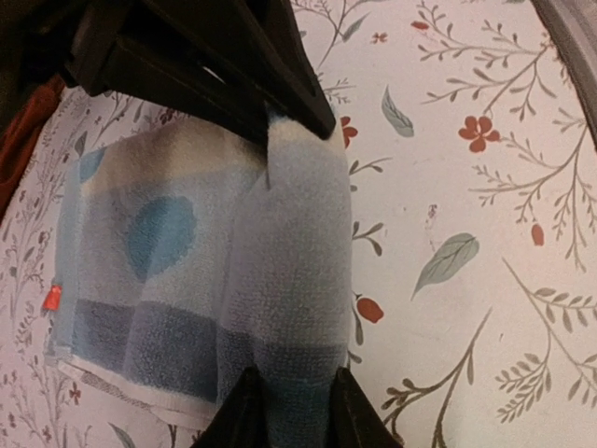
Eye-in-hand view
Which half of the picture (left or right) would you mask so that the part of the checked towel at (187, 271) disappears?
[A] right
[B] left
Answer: B
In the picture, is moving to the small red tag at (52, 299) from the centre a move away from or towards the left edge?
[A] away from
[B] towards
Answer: B
